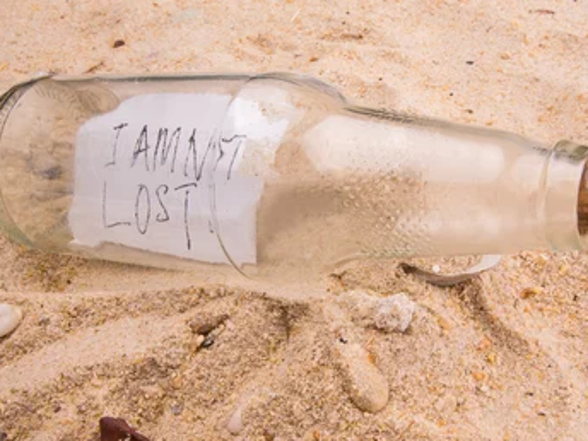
Q: Please give distance of the handwritten note inside bottle at (168, 178) from the spot at pixel (219, 139). Tell me briefly.
A: Just about 0.9 inches.
Q: Now find how far the spot at pixel (388, 385) is from the clear glass bottle at (267, 176). Tell me briefly.
A: Just about 3.1 inches.
Q: So how far is the spot at pixel (246, 363) from the spot at pixel (424, 318)? Tell me briefly.
A: approx 2.4 inches
Q: Camera-to-clear glass bottle at (267, 176) range? Tell me briefly.
A: 16.1 inches.
Q: Depth estimate for the spot at pixel (424, 318), please. Tell me briefly.
A: 16.9 inches, roughly.
Q: What distance is the handwritten note inside bottle at (168, 178) from the camera at? Tell me briefly.
A: 16.7 inches, roughly.
